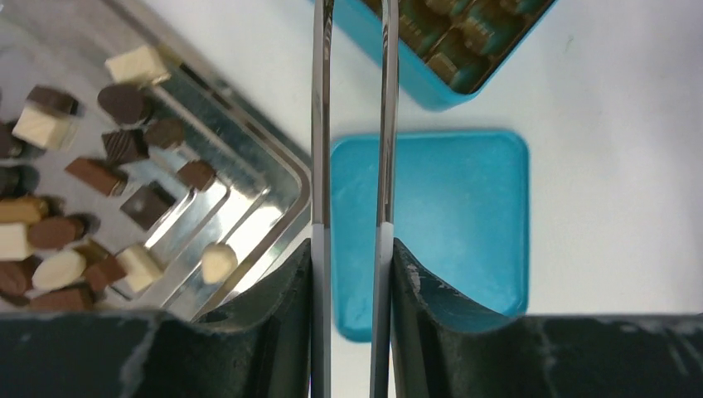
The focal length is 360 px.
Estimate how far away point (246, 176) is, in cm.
30.4
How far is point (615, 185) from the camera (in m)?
0.352
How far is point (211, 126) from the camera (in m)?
0.297
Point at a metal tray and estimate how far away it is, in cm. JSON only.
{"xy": [249, 213], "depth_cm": 30.8}
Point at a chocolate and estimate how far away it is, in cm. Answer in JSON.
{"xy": [101, 177], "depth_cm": 27.0}
